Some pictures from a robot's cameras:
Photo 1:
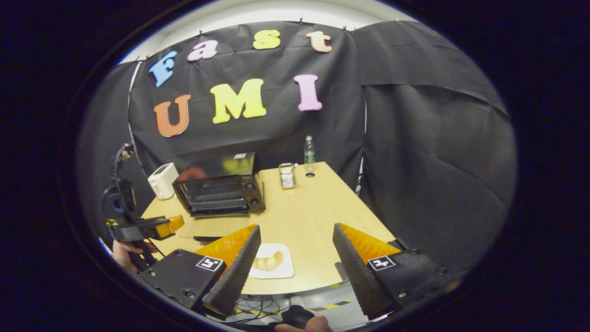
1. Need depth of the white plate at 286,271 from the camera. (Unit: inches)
12.4
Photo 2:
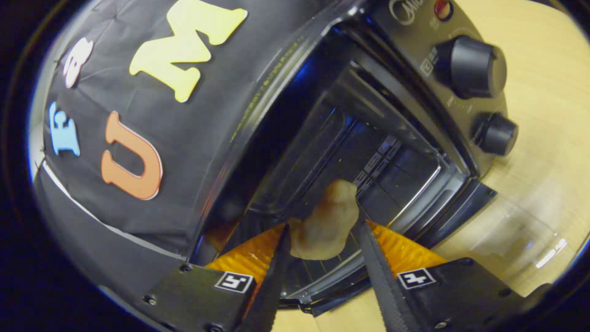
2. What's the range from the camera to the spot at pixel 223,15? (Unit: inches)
15.6
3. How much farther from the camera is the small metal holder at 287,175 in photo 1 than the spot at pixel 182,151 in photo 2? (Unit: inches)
6.6
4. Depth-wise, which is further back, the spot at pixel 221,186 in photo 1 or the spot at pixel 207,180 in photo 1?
spot at pixel 221,186 in photo 1
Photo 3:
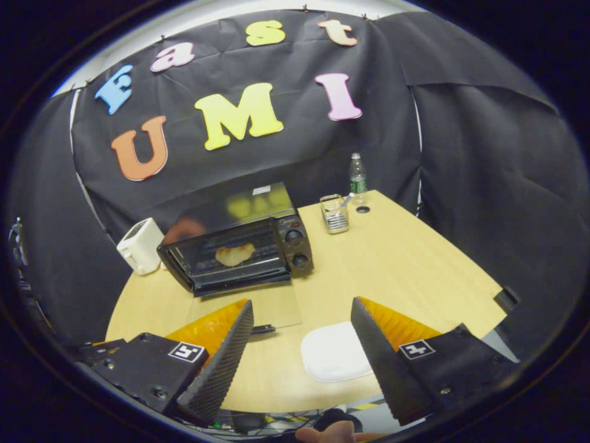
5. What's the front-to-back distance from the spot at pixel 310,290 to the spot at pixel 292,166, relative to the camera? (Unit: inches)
16.9
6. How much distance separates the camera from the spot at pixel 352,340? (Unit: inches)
11.7
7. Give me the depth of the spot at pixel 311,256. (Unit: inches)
18.2
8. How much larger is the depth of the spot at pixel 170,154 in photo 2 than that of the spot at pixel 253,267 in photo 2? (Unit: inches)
18.5
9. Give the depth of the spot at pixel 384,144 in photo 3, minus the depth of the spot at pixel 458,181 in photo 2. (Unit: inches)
29.2
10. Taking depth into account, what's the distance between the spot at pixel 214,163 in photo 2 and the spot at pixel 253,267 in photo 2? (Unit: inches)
23.0
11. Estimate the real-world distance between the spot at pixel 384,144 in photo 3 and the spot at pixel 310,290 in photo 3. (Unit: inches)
35.1
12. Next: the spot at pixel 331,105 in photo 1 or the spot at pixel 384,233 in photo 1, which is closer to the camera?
spot at pixel 384,233 in photo 1
